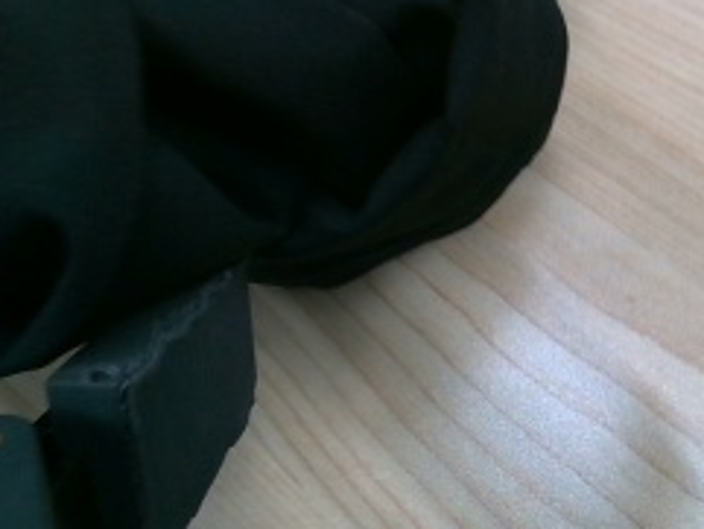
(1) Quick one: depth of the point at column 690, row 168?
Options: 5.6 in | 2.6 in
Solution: 5.6 in
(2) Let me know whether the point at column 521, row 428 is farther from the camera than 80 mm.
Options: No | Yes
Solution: Yes
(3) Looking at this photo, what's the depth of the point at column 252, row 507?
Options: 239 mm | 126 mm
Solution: 126 mm
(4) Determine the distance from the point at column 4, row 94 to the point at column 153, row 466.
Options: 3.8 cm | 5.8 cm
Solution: 3.8 cm
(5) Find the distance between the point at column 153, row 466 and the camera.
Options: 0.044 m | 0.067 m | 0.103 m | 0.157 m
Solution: 0.067 m
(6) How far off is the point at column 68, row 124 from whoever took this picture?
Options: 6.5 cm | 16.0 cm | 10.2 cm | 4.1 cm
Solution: 6.5 cm
